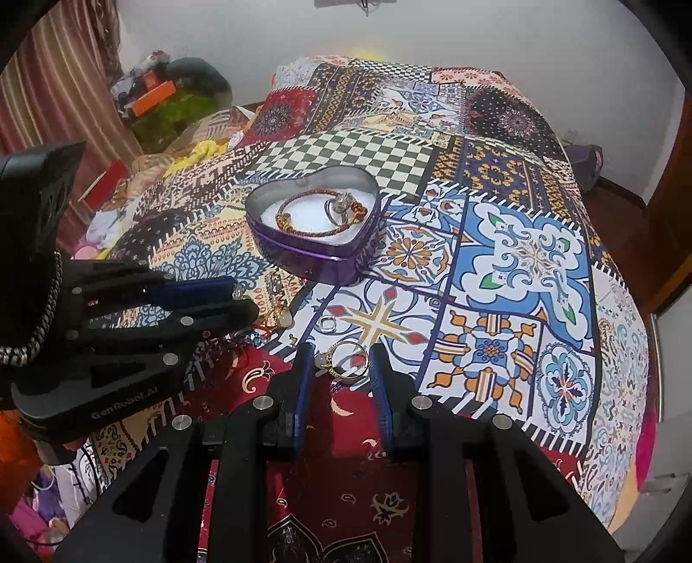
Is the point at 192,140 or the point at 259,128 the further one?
the point at 192,140

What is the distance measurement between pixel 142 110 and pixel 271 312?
169.8 cm

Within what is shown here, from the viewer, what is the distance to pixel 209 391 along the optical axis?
0.13m

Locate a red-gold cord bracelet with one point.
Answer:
[298, 204]

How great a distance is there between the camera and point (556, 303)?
14.1 cm

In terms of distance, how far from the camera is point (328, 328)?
0.15m

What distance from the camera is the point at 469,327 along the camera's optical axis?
0.14 meters

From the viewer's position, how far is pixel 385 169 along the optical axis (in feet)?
0.82

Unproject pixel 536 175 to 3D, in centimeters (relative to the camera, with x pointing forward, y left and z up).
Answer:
(23.5, -24.1, 13.4)

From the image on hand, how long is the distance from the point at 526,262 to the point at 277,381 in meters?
0.19

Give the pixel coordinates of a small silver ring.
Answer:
(327, 324)

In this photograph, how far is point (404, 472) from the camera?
0.08m

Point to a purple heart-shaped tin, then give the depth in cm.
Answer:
(302,251), 15.9 cm

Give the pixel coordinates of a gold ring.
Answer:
(278,318)

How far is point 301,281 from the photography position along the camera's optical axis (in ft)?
0.58

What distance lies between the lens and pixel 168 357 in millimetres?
94

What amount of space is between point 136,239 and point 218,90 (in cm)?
171.0

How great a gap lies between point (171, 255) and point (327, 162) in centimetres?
18.6

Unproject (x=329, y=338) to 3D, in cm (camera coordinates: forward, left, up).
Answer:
(14.7, 0.4, -2.8)

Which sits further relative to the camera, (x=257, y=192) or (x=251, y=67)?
(x=251, y=67)

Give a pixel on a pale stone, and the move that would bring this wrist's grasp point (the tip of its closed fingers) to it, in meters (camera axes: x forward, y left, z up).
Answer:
[346,360], offset (0.007, -0.004, -0.002)

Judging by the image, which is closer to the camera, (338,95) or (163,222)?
(163,222)
